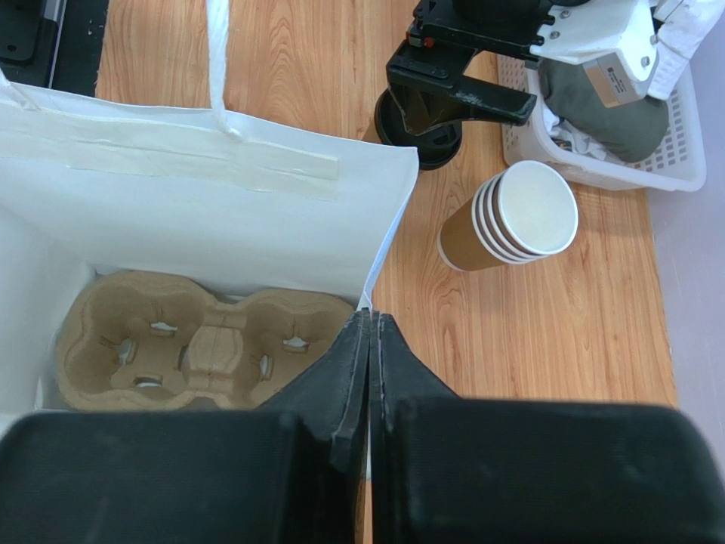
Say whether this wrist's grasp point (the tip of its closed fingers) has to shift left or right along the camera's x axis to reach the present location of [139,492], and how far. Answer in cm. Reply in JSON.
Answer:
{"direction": "left", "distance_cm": 1.6}

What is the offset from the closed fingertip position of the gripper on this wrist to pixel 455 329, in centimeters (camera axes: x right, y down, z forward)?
(10.0, 4.6, 37.6)

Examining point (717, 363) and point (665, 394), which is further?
point (665, 394)

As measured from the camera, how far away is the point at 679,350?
0.632 meters

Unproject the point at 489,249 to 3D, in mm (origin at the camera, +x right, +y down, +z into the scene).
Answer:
(119, -21, 452)

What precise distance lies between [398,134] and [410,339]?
0.205m

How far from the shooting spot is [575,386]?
56.9 centimetres

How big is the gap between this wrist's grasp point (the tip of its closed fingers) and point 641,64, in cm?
25.5

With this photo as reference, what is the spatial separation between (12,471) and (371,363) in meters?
0.076

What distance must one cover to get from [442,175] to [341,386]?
0.502 metres

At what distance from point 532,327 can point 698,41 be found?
1.217 ft

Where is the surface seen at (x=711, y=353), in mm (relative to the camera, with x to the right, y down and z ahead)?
(431, 101, 592)

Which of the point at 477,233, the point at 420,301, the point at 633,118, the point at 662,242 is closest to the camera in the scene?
the point at 477,233

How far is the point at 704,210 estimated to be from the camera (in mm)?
613

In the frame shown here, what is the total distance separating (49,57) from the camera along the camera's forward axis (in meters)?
0.431

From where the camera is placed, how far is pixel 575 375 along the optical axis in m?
0.574

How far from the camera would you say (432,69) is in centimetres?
32.1

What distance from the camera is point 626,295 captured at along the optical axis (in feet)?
2.085

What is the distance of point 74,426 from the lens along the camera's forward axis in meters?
0.034

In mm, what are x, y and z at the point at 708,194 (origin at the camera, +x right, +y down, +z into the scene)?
(441, -99, 610)

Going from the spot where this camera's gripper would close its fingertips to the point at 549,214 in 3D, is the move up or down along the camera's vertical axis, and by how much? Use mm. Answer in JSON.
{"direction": "up", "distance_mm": 68}

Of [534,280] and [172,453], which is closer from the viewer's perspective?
[172,453]

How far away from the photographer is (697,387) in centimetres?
60.5

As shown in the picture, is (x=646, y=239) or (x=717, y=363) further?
(x=646, y=239)

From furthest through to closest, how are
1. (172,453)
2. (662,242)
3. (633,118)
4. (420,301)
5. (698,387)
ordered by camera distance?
(662,242) → (698,387) → (633,118) → (420,301) → (172,453)

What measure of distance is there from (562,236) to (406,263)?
0.159m

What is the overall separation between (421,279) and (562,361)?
0.203 meters
